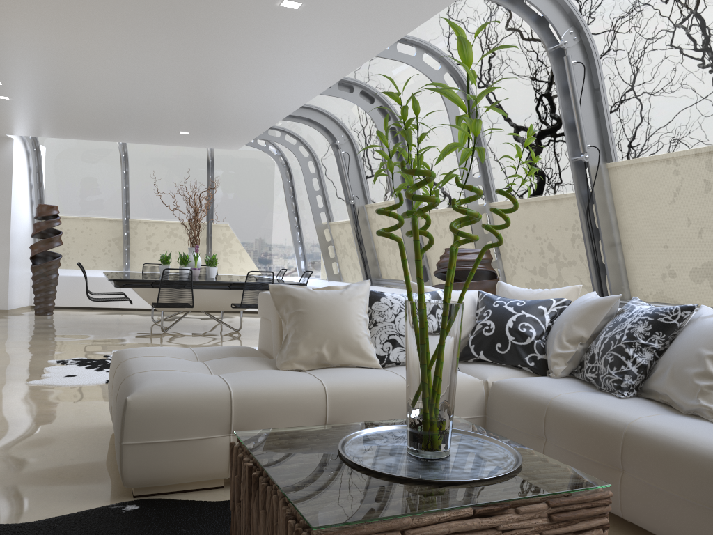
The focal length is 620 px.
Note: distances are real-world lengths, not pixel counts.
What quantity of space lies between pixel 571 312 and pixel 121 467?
2403mm

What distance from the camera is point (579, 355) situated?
328 cm

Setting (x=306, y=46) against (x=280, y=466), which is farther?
(x=306, y=46)

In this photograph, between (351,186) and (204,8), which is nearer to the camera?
(204,8)

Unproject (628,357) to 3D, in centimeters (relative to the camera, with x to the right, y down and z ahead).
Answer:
(128, 42, 290)

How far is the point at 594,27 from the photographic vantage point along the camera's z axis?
4656 millimetres

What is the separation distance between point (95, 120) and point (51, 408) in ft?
18.2

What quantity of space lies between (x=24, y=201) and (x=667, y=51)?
10345 mm

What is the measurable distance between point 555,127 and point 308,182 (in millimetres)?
5716

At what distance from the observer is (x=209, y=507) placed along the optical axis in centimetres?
260

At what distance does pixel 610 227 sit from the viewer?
4.94 meters

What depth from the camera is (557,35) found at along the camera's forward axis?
498 centimetres

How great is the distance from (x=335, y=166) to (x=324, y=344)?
6.88 metres

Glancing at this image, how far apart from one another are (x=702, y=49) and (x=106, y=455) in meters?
4.37

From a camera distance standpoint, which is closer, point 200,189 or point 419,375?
point 419,375

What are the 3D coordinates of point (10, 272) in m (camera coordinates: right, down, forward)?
(-5.78, 0.09, 10.31)

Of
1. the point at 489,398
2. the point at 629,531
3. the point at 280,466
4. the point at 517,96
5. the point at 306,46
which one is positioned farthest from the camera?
the point at 517,96

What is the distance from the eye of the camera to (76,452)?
3274 mm

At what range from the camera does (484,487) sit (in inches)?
70.5

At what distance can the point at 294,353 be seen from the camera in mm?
3336

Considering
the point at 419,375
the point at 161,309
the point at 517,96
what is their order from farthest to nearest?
the point at 161,309 → the point at 517,96 → the point at 419,375

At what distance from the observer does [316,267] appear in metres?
12.0

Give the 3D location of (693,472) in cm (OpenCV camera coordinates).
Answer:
(120, 73, 219)
